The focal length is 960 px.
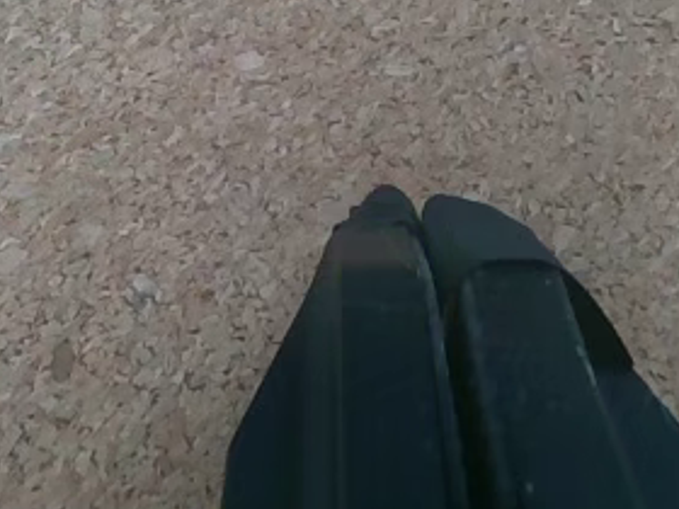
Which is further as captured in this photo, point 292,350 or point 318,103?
point 318,103

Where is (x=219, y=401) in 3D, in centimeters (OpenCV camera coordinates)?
(-1.2, 1.5, 9.9)

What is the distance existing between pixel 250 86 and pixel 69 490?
52mm

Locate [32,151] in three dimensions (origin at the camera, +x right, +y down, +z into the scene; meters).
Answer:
(-0.037, -0.013, 0.115)

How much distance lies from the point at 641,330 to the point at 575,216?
0.01m

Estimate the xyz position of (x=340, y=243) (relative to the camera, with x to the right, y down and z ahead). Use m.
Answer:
(0.000, -0.001, 0.089)

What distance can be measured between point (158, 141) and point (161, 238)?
0.044ft

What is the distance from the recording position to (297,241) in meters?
0.11

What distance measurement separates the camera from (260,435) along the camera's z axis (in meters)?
0.07

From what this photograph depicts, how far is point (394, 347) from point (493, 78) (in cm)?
5.4

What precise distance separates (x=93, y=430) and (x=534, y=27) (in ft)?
0.23

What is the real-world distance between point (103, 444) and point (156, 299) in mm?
16

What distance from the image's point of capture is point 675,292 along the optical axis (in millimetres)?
102

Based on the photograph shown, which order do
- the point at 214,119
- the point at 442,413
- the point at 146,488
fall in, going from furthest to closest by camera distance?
the point at 214,119 → the point at 146,488 → the point at 442,413

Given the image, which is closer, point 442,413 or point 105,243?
point 442,413

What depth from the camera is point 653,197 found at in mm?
107

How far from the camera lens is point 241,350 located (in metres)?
0.10

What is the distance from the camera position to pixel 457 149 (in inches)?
4.41

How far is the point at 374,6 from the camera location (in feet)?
0.40

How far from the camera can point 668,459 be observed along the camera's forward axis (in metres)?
0.07

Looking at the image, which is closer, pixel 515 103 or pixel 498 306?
pixel 498 306

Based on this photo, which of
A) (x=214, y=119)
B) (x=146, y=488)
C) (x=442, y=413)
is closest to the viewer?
(x=442, y=413)

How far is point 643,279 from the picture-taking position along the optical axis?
10.3 centimetres
